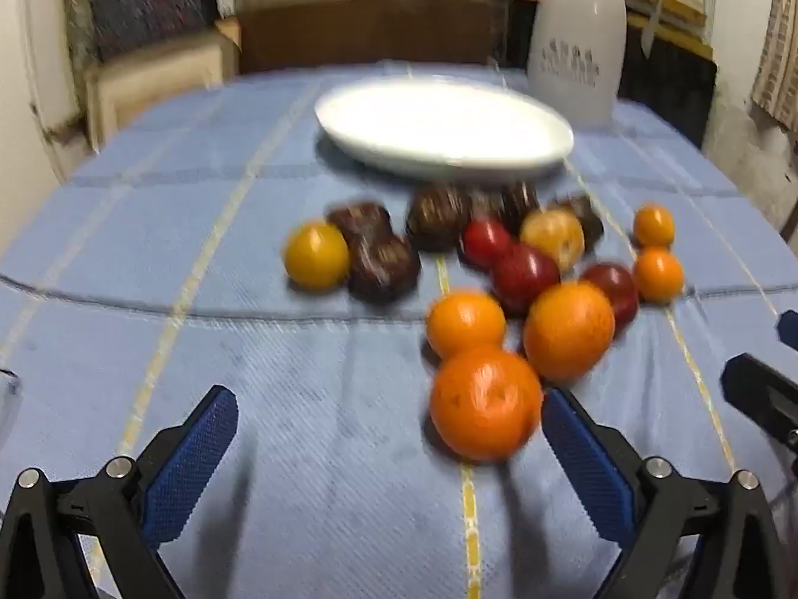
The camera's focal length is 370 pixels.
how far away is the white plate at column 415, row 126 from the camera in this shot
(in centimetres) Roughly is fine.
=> 37 cm
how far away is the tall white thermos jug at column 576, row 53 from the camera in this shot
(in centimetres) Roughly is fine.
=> 36 cm
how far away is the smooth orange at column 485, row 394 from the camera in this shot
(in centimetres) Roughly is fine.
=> 13 cm
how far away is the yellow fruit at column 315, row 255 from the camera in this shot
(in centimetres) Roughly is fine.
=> 19 cm
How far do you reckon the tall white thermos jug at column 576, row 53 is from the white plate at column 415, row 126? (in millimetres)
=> 247 mm
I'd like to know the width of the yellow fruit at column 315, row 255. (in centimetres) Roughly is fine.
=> 4 cm
